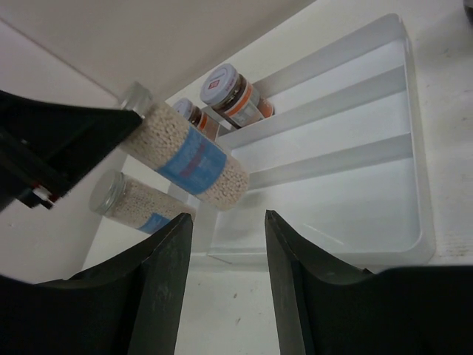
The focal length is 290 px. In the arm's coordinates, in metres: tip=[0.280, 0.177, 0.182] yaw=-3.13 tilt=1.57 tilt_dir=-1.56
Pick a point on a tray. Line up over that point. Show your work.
Tray: at (335, 162)
Going straight down, the gripper lands at: (365, 293)
Gap right in the picture ~ 0.014 m (as if seen from straight overhead; perspective puts the point's pixel left of the landing spot)
Gap up in the picture ~ 0.126 m
Picture right, in the arm's axes = (cos(yaw), sin(yaw)) = (cos(-3.13), sin(-3.13)) = (-1.000, -0.012)
Picture up, in the arm's axes = (-sin(yaw), cos(yaw)) = (0.012, -1.000)
Move = gap right * picture right + gap up * picture up = 0.014 * (-1.000, -0.012) + 0.126 * (0.012, -1.000) = (-0.012, -0.126) m
Target = tip + move = (0.280, 0.177) + (-0.012, -0.126) = (0.268, 0.051) m
Distance to move = sqrt((-0.012)**2 + (-0.126)**2) = 0.127 m
Lined up before the move (within 0.02 m)? 0.127 >= 0.02, so no
